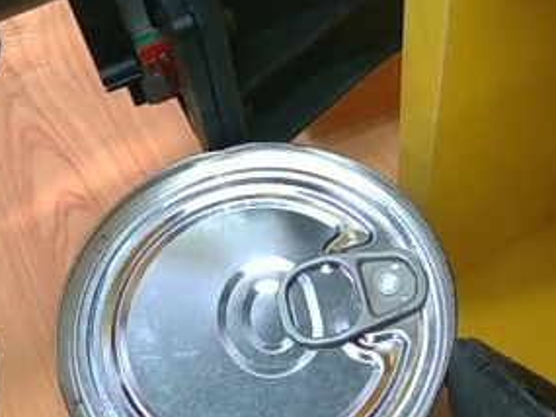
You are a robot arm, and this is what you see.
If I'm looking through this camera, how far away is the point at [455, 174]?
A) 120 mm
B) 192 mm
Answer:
B
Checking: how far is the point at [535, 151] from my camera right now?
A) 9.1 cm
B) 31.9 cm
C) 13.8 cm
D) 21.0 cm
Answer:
D
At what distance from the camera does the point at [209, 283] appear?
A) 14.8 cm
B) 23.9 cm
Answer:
A
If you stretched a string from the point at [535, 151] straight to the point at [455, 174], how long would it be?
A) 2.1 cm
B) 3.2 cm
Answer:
B
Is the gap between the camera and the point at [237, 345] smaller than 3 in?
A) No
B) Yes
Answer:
A
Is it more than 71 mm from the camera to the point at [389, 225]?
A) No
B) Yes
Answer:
B
